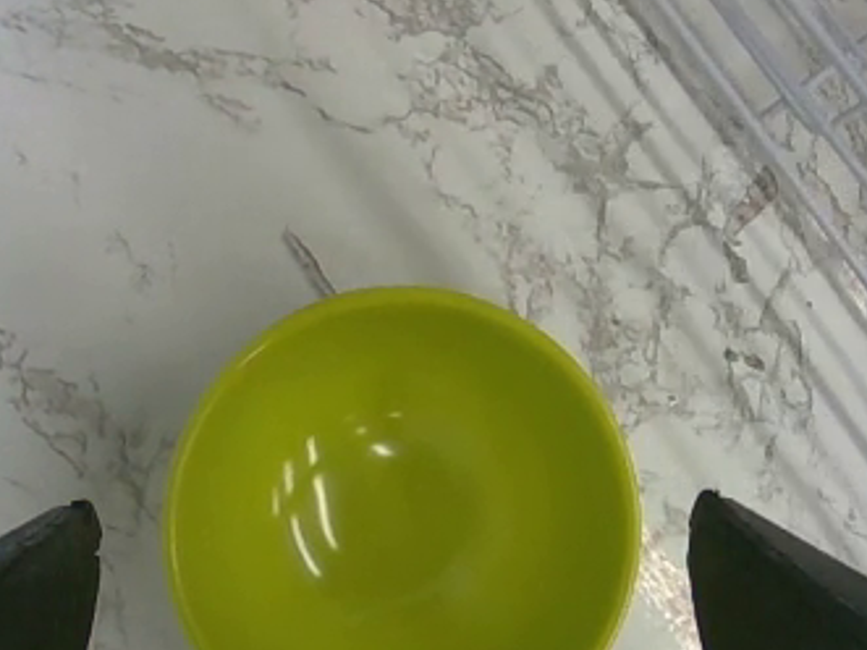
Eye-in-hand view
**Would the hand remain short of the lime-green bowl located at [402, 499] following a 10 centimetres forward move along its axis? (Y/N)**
N

